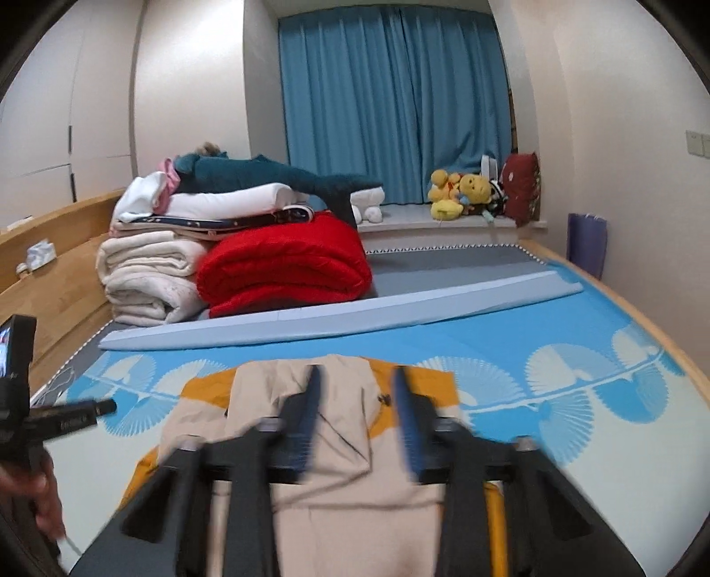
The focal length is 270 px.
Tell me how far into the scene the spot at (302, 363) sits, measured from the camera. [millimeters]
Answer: Its depth is about 550 millimeters.
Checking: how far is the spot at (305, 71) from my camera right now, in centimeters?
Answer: Around 142.8 centimeters.
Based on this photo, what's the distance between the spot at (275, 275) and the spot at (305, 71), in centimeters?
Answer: approx 169.3 centimeters
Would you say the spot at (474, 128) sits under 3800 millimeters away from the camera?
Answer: yep
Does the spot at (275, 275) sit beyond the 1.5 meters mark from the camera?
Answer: nope
